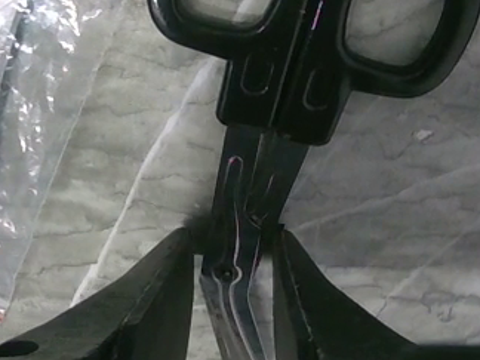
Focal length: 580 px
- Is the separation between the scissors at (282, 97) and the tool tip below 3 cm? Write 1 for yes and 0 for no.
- 0
